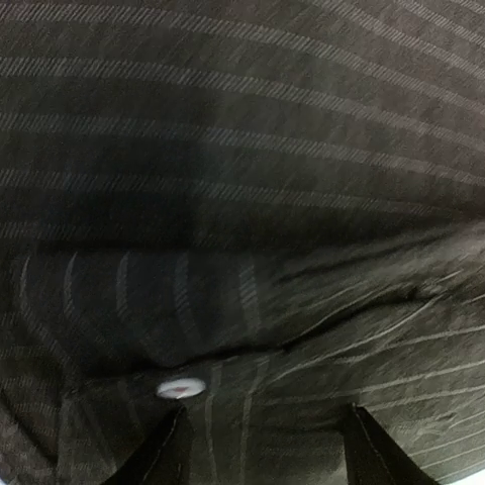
<question>Is the white button to your left, gripper-wise? Reply YES or NO.</question>
<answer>YES.</answer>
<question>In the wrist camera's image, what's the vertical gap between the white button and the gripper's pointing direction?</question>
<answer>0.7 in up.</answer>
